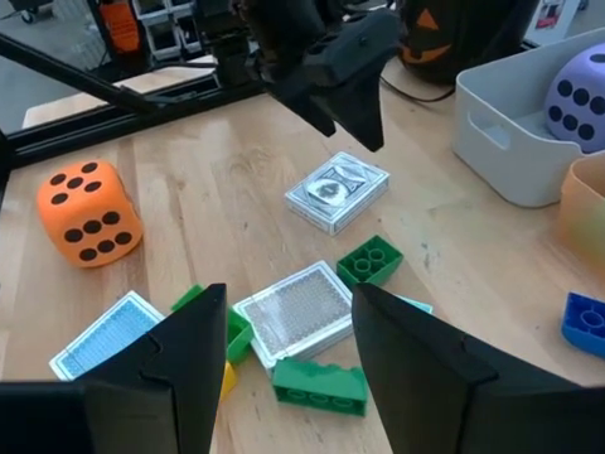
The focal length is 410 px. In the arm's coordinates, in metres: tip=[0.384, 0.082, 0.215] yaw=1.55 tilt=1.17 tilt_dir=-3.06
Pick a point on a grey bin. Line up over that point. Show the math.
Grey bin: at (504, 143)
Spot straight below the gripper: below the picture
Gap right in the picture ≈ 0.190 m
Gap up in the picture ≈ 0.256 m
Picture right, in the arm's axes = (cos(yaw), sin(yaw)) = (cos(1.55), sin(1.55)) = (0.021, 1.000)
Picture up, in the arm's axes = (-sin(yaw), cos(yaw)) = (-1.000, 0.021)
Move = gap right * picture right + gap up * picture up = 0.190 * (0.021, 1.000) + 0.256 * (-1.000, 0.021) = (-0.252, 0.195) m
Goal = tip + move = (0.384, 0.082) + (-0.252, 0.195) = (0.132, 0.277) m
Length of the move = sqrt((-0.252)^2 + 0.195^2) = 0.319 m
Lined up before moving (within 0.02 m)? 0.319 >= 0.02, so no
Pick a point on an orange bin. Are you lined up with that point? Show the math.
Orange bin: at (603, 235)
Spot straight below the gripper: below the picture
Gap right in the picture ≈ 0.216 m
Gap up in the picture ≈ 0.148 m
Picture right, in the arm's axes = (cos(yaw), sin(yaw)) = (cos(1.55), sin(1.55)) = (0.021, 1.000)
Picture up, in the arm's axes = (-sin(yaw), cos(yaw)) = (-1.000, 0.021)
Move = gap right * picture right + gap up * picture up = 0.216 * (0.021, 1.000) + 0.148 * (-1.000, 0.021) = (-0.143, 0.219) m
Goal = tip + move = (0.384, 0.082) + (-0.143, 0.219) = (0.241, 0.301) m
Length of the move = sqrt((-0.143)^2 + 0.219^2) = 0.262 m
Lined up (within 0.02 m)? 0.262 >= 0.02, so no
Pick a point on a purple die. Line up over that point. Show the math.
Purple die: at (599, 93)
Spot straight below the gripper: below the picture
Gap right in the picture ≈ 0.278 m
Gap up in the picture ≈ 0.282 m
Picture right, in the arm's axes = (cos(yaw), sin(yaw)) = (cos(1.55), sin(1.55)) = (0.021, 1.000)
Picture up, in the arm's axes = (-sin(yaw), cos(yaw)) = (-1.000, 0.021)
Move = gap right * picture right + gap up * picture up = 0.278 * (0.021, 1.000) + 0.282 * (-1.000, 0.021) = (-0.276, 0.284) m
Goal = tip + move = (0.384, 0.082) + (-0.276, 0.284) = (0.108, 0.366) m
Length of the move = sqrt((-0.276)^2 + 0.284^2) = 0.396 m
Lined up before moving (within 0.02 m)? 0.396 >= 0.02, so no
